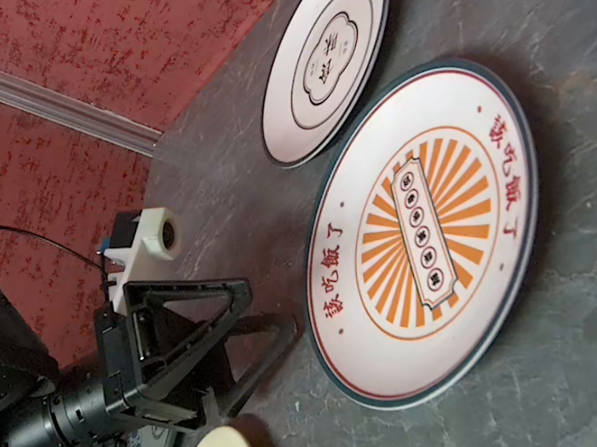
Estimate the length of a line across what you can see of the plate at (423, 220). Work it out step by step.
Actual span ~ 17.5 cm
Edge pixels: (366, 405), (479, 67)
Apparent span = sqrt((479 - 366)**2 + (405 - 67)**2) = 356 px
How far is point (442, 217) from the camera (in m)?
0.305
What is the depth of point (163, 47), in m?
0.838
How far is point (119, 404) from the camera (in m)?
0.343
